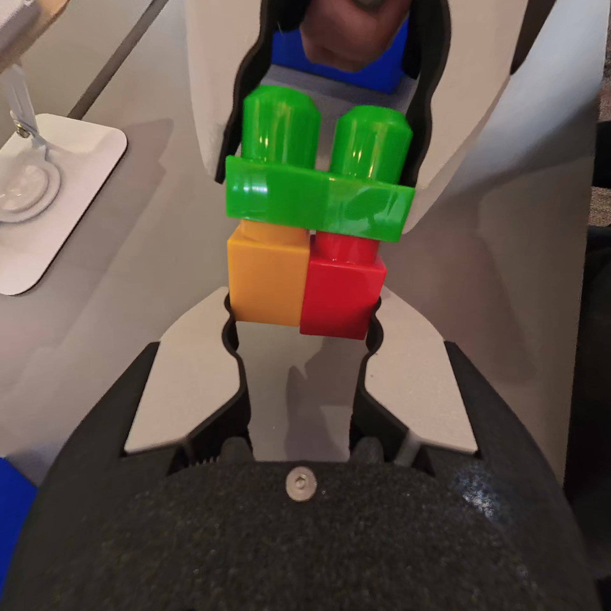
Q1. Is pixel (x=372, y=312) at a shallower depth than pixel (x=560, y=49)?
1) Yes 2) No
A1. 1

Q2. Of pixel (x=152, y=367) and pixel (x=162, y=159), which sits deeper in the scene?
1) pixel (x=162, y=159) 2) pixel (x=152, y=367)
A2. 1

Q3. What distance separates pixel (x=454, y=19) from the camera?
1) 10 inches 2) 18 inches 3) 5 inches 4) 3 inches
A3. 4

Q4. what is distance of pixel (x=338, y=405) to the camera
1) 21 inches 2) 5 inches 3) 13 inches 4) 8 inches
A4. 4

